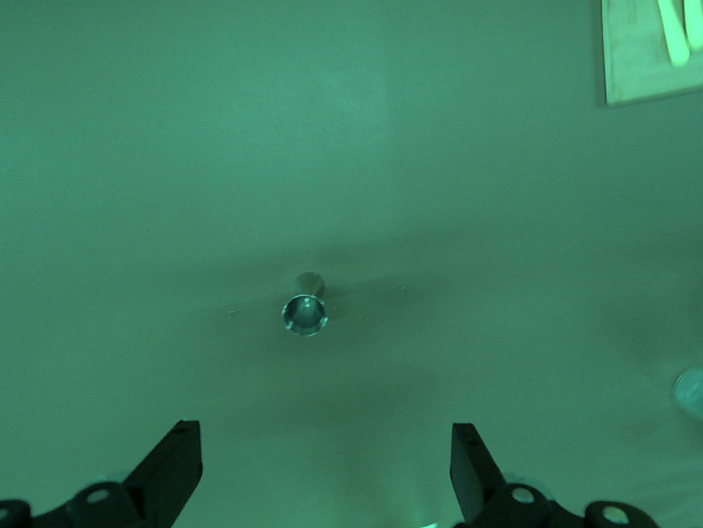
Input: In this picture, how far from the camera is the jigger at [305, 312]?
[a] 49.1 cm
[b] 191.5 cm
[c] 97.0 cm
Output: a
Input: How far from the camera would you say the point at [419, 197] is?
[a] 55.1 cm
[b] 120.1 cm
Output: a
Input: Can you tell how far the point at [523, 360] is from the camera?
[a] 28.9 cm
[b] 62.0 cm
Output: b
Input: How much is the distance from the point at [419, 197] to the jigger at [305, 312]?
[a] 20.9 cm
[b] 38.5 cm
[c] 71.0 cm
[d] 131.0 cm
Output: a
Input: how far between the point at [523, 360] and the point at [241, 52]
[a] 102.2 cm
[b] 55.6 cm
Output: b
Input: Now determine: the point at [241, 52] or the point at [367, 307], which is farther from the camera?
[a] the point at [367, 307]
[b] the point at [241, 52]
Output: a
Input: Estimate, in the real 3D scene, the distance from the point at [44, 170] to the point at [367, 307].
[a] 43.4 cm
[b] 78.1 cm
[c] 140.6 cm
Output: a
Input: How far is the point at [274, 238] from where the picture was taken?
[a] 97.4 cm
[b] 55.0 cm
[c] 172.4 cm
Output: b
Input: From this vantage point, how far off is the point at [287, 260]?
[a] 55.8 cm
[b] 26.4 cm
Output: a
